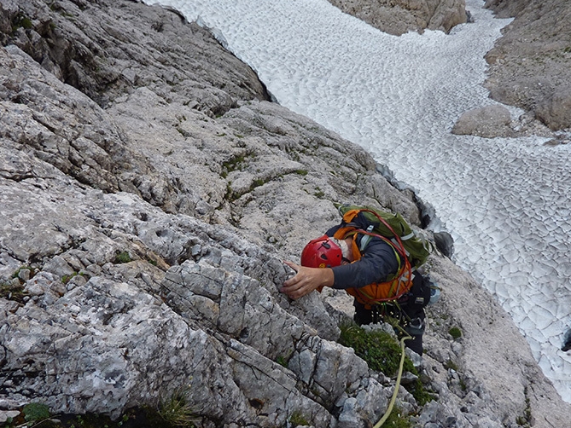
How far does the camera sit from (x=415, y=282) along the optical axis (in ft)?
19.5

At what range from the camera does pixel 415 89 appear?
23.6 metres

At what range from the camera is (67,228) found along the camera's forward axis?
3.49m

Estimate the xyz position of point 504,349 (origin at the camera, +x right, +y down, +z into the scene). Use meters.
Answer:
(4.90, 3.02, 8.38)

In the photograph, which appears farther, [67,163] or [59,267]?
[67,163]

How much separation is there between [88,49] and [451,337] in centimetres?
1182

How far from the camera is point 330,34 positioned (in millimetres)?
27324

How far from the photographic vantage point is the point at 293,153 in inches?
449

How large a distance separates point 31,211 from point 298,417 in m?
3.19

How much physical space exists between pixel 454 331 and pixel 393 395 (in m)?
4.02

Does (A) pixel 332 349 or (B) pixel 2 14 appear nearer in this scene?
(A) pixel 332 349

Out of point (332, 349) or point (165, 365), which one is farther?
point (332, 349)

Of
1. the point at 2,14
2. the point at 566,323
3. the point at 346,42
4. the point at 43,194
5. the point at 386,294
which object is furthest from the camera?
the point at 346,42

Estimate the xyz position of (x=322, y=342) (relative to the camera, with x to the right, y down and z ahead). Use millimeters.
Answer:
(410, 1443, 4180)

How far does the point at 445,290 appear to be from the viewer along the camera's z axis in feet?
28.4

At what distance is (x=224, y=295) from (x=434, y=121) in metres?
19.9

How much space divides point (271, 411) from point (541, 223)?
13317mm

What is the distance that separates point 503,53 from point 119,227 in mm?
29316

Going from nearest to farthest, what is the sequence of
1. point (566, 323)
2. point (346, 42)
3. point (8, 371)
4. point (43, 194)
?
point (8, 371) → point (43, 194) → point (566, 323) → point (346, 42)

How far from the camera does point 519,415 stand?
6.49 metres

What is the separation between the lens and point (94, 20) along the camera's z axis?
12.4 metres

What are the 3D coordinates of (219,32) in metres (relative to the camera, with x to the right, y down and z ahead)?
(-3.66, -10.08, 20.83)

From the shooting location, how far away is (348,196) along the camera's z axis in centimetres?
1068
